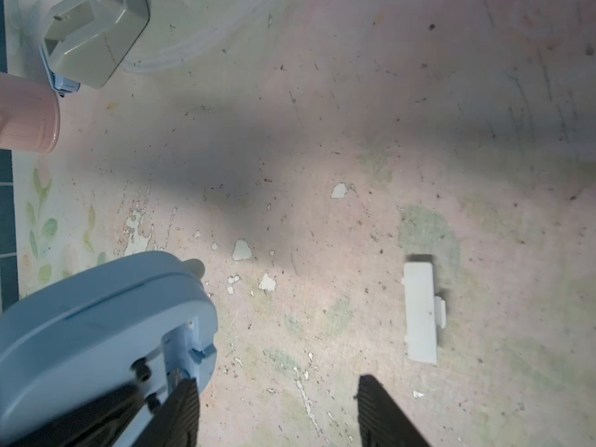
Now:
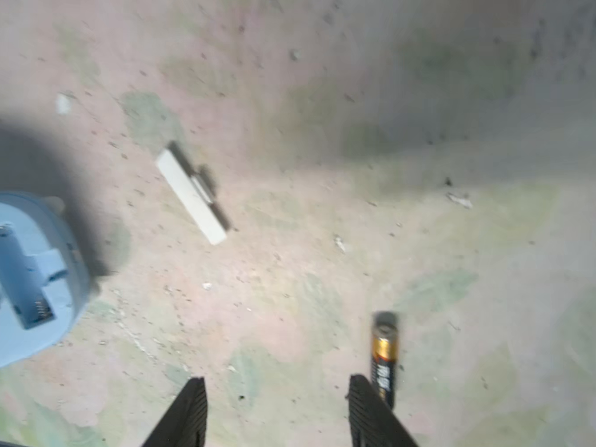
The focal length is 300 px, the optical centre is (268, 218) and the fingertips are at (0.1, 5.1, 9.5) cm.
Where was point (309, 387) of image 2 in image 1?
out of view
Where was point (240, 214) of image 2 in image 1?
[492, 349]
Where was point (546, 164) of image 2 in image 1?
out of view
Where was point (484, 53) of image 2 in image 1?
out of view
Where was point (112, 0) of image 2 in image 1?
[434, 134]
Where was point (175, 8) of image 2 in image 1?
[502, 159]
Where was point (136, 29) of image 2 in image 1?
[448, 162]
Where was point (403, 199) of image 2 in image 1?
out of view
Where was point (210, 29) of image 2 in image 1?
[534, 187]
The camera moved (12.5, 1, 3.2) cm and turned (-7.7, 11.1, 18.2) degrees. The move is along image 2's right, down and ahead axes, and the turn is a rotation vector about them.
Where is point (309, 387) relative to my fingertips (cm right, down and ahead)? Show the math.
In image 1: out of view, so can't triangulate
Depth by eye ≈ 20.0 cm
Right of the camera ≈ 2.7 cm
Down from the camera ≈ 10.5 cm
From the fingertips = (right, down, depth) − fingertips = (2.7, 10.5, 20.0) − (0.1, 5.1, 9.5) = (2.6, 5.4, 10.5) cm
Between the fingers? no
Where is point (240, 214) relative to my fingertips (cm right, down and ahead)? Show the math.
In image 1: (492, 349)
Lens distortion: small
Without the rotation = (492, 349) rotated by (7.7, -11.1, -18.2) degrees = (426, 236)
Parallax in x = 426 − 240 = 186 px
Pixels from centre = 426 − 268 = 158 px
Depth = (focal length × move right − pixels from centre × move ahead) / parallax = (300 × 12.5 − 158 × 3.2) / 186 = (3750 − 505.6) / 186 = 3244.4 / 186 = 17.4 cm
Right of the camera = (x − centre x) × depth / focal length = (240 − 268) × 17.4 / 300 = -1.6 cm
Down from the camera = (y − centre y) × depth / focal length = (214 − 218) × 17.4 / 300 = -0.2 cm
From the fingertips = (right, down, depth) − fingertips = (-1.6, -0.2, 17.4) − (0.1, 5.1, 9.5) = (-1.7, -5.3, 7.9) cm
Between the fingers? no
